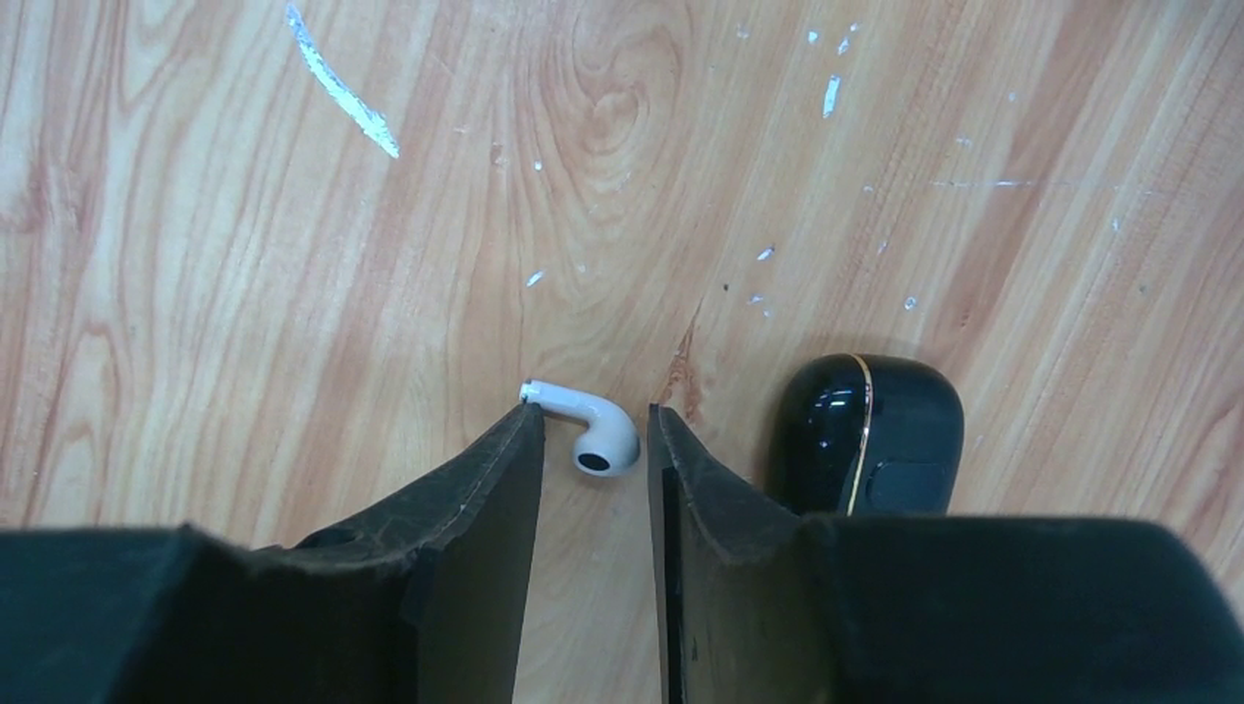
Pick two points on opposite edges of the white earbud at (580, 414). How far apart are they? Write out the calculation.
Physical size ≈ 2.8 cm
Endpoints: (555, 384), (626, 470)
Size in the image = √((626 - 555)² + (470 - 384)²) = 112 px
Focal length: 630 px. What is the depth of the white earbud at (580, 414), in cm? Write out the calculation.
Distance from the camera = focal length · physical size / size in the image = 630 · 2.8 / 112 = 15.8 cm
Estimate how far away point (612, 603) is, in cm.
16.7
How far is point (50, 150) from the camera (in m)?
0.127
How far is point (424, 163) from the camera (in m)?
0.136
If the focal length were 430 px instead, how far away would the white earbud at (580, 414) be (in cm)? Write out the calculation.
Distance from the camera = focal length · physical size / size in the image = 430 · 2.8 / 112 = 10.8 cm
